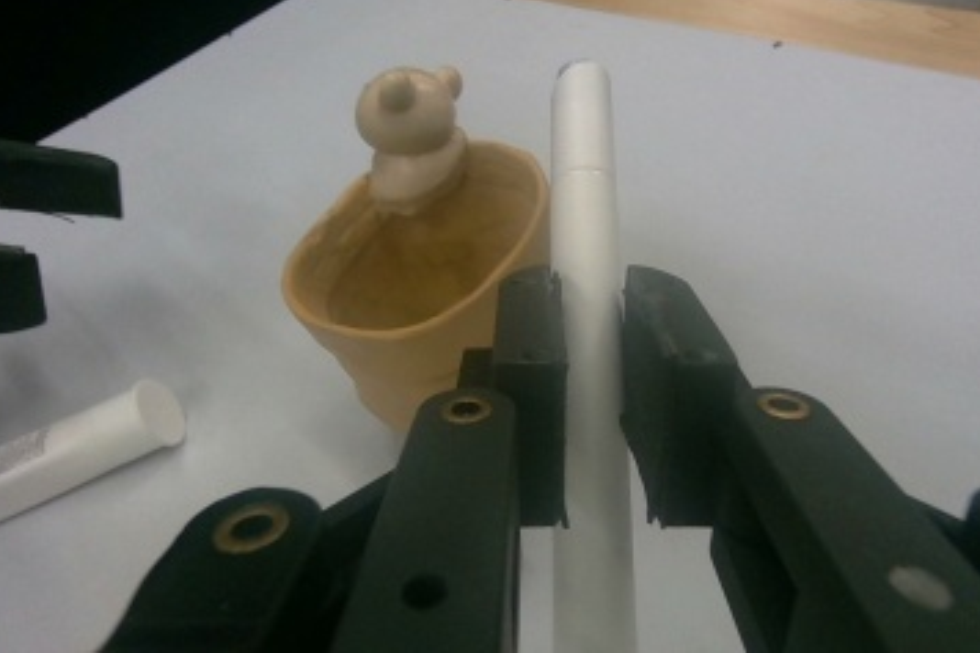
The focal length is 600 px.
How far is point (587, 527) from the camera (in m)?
0.08
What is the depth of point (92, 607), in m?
0.19
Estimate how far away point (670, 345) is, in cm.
7.1
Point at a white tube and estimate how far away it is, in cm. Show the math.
Position in the image: (39, 467)
Edges: (53, 426), (78, 484)
Span in the image = √((78 − 53)² + (484 − 426)²) = 63 px
True span ≈ 2.3 cm
Distance from the camera = focal length × true span ÷ span in the image = 600 × 2.3 ÷ 63 = 21.9 cm
